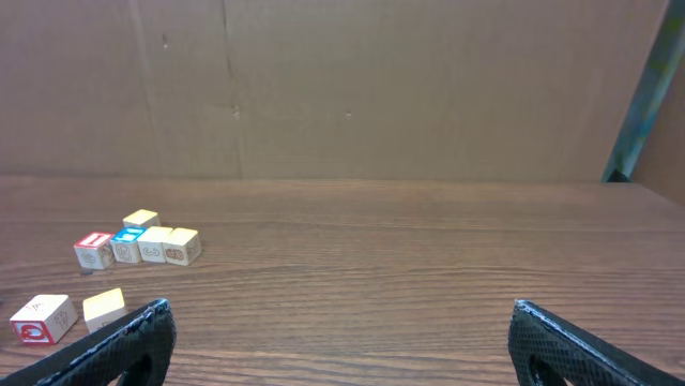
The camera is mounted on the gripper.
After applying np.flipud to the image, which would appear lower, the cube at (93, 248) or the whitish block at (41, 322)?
the cube

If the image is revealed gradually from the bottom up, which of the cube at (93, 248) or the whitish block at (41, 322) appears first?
the whitish block

